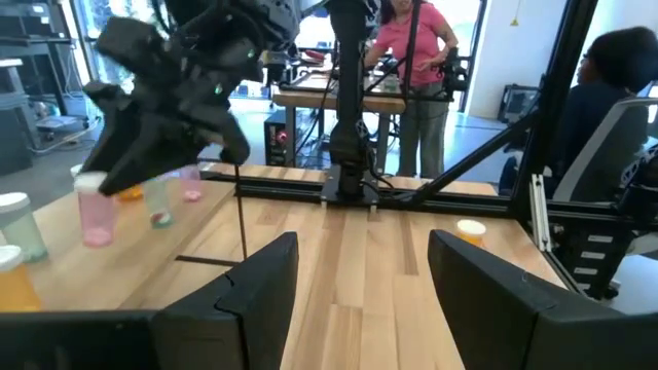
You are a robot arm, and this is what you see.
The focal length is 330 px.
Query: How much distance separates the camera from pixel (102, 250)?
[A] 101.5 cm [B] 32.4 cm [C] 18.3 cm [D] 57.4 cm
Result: B
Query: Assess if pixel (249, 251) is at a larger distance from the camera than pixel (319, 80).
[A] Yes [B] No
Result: B
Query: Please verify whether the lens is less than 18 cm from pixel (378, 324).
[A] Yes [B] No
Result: B
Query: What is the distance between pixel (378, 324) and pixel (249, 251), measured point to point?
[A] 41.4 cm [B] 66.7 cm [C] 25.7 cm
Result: C
